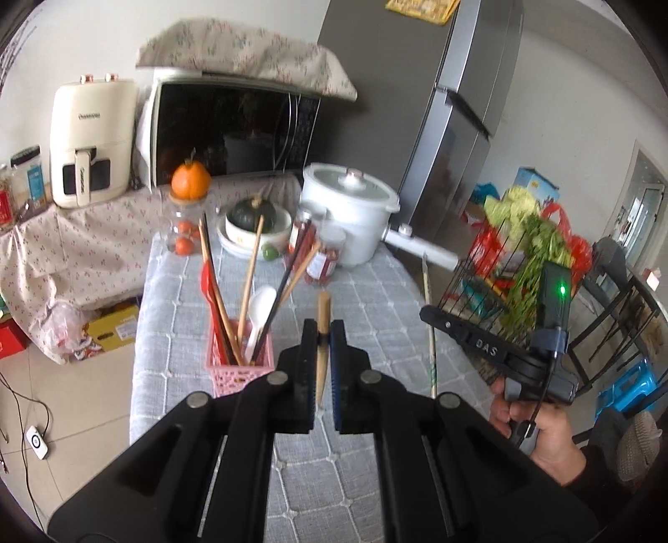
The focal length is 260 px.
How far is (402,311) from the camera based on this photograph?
53.5 centimetres

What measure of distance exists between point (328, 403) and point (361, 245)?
352 mm

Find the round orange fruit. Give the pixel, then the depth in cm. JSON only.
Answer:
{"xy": [191, 181], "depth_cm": 41.4}

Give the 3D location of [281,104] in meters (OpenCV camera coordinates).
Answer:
(-0.107, -0.405, 0.560)

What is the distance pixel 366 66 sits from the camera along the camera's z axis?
2.167 feet

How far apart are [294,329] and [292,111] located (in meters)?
0.541

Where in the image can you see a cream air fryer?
[90, 142]

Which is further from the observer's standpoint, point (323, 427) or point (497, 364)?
point (323, 427)

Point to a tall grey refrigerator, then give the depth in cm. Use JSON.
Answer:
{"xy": [459, 125], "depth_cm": 64.3}

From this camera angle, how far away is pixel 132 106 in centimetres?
38.4

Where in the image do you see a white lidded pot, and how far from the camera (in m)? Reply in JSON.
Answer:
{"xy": [347, 209], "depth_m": 0.509}

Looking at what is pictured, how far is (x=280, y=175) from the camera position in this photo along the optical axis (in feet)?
2.500

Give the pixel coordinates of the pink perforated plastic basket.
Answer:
(240,364)

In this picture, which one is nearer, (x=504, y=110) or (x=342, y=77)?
(x=342, y=77)

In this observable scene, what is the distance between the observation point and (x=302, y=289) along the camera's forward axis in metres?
0.517

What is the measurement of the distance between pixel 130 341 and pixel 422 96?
1.105 m

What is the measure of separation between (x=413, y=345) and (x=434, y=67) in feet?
2.406

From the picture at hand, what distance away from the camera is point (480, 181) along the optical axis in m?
2.321

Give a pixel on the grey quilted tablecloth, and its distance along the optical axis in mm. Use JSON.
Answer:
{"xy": [368, 301], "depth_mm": 534}

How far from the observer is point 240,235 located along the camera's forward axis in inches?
19.68

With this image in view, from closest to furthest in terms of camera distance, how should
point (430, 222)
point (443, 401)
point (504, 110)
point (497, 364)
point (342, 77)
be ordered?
point (443, 401) < point (497, 364) < point (342, 77) < point (430, 222) < point (504, 110)

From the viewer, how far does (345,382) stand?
0.075 metres

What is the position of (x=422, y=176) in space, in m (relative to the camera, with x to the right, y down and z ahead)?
(0.289, -0.252, 0.675)
